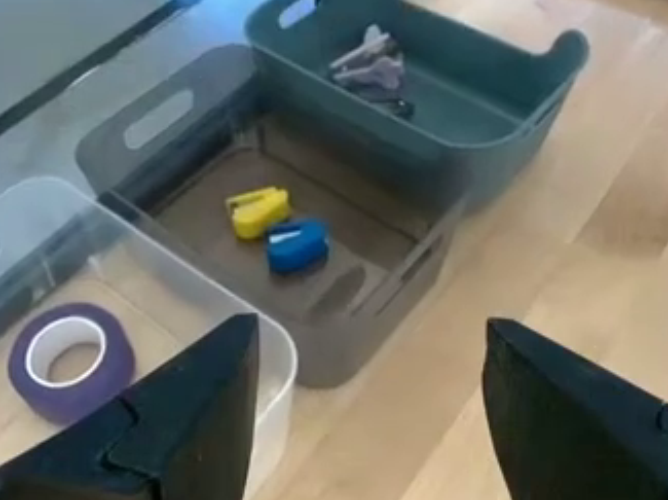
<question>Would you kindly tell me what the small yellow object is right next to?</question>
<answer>The small blue object</answer>
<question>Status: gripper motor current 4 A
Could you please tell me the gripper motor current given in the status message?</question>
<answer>The gripper motor current is 4 A.</answer>
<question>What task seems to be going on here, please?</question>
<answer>Small items seem to be being sorted into separate containers.</answer>
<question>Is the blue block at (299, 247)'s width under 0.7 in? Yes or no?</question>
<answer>No.</answer>
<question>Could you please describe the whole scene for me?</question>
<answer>Three open plastic containers sit in a row on a light wood surface: one clear, one translucent grey and one dark green. The clear one holds a purple roll of tape, the grey one holds a small yellow object and a small blue object, and the green one holds a few small grey and dark items. Two dark gripper fingers are visible at the bottom of the view.</answer>
